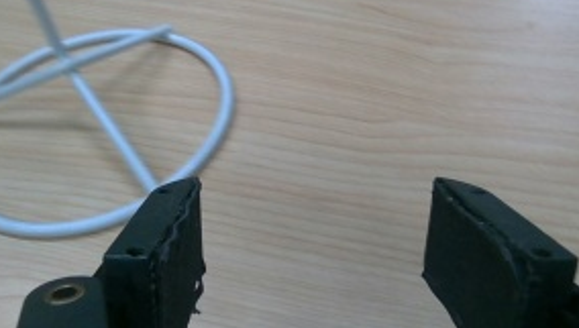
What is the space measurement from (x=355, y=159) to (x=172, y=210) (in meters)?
0.118

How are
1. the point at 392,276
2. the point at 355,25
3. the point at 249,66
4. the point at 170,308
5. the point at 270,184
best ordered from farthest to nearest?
the point at 355,25 → the point at 249,66 → the point at 270,184 → the point at 392,276 → the point at 170,308

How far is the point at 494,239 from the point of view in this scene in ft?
0.252

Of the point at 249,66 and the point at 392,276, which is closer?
the point at 392,276

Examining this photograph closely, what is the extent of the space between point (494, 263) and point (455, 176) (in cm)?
11.2

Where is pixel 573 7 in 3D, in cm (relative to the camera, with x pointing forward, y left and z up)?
(25.8, -16.1, 8.9)

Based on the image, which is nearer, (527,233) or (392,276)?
(527,233)

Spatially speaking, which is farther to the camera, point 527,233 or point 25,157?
point 25,157

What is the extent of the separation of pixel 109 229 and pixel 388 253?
108mm

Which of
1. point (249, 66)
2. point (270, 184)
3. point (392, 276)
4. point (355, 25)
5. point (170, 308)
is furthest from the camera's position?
point (355, 25)

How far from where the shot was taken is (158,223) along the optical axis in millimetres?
79

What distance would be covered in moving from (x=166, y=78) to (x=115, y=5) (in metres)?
0.088

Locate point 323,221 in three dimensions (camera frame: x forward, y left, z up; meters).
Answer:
(0.171, -0.013, -0.022)

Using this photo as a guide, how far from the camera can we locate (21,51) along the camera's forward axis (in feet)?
0.829

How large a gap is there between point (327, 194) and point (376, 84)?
0.236 feet

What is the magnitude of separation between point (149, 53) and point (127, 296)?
0.202 meters

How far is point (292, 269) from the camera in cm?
15.8

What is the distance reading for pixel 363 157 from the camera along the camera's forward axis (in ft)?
0.625

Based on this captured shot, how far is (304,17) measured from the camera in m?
0.262

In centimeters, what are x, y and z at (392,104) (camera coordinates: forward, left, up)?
(21.1, -4.8, 2.8)

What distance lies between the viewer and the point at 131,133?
0.206 m

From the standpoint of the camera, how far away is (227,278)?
0.157 meters

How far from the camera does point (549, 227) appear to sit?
16.6 centimetres
